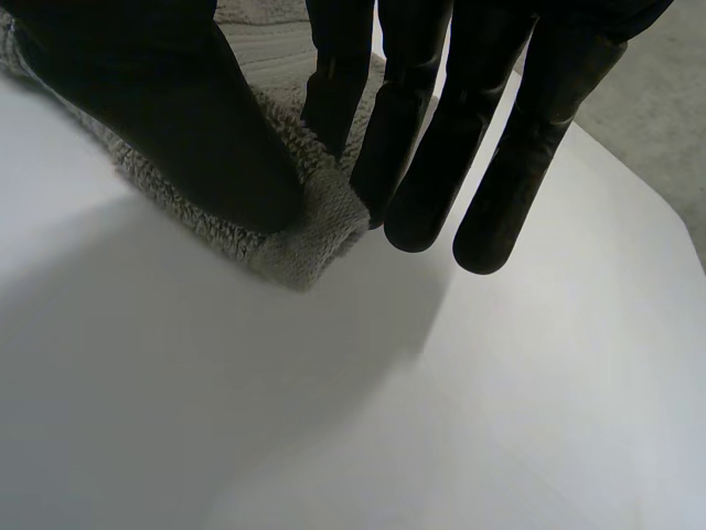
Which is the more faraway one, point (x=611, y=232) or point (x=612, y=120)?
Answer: Point (x=612, y=120)
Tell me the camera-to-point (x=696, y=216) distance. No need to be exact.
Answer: Roughly 55 centimeters
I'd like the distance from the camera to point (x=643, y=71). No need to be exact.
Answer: Roughly 51 centimeters
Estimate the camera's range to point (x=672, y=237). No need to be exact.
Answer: Roughly 48 centimeters
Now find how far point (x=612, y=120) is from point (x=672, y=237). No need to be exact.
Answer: Roughly 17 centimeters
